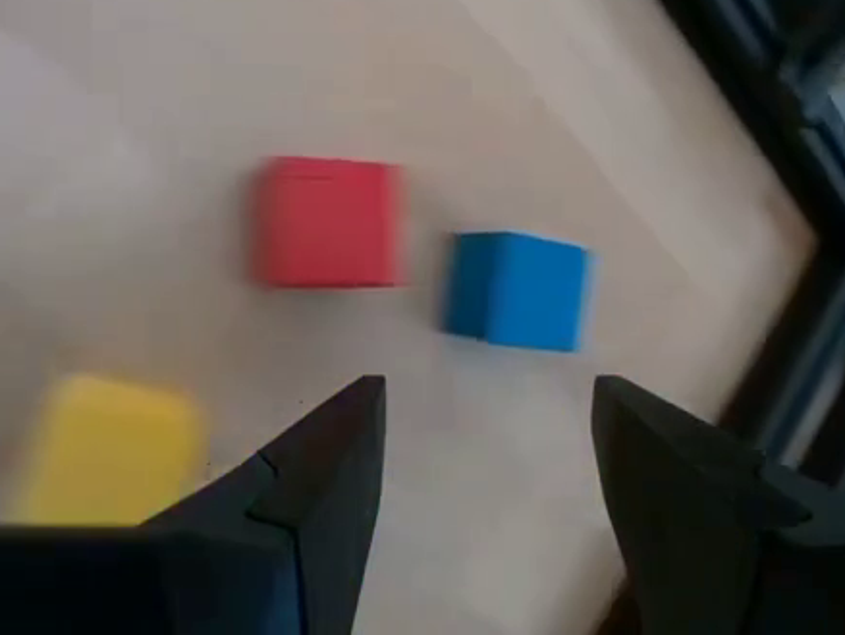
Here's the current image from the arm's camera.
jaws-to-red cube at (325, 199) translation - Left: 3.5 centimeters, up: 2.5 centimeters and forward: 4.9 centimeters.
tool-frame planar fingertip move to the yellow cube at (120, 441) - Left: 7.7 centimeters and down: 2.1 centimeters.
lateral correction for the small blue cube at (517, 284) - Right: 1.3 centimeters.
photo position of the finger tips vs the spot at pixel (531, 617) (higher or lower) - Higher.
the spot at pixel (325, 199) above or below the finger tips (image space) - Above.
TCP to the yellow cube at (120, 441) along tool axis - 1.8 centimeters.
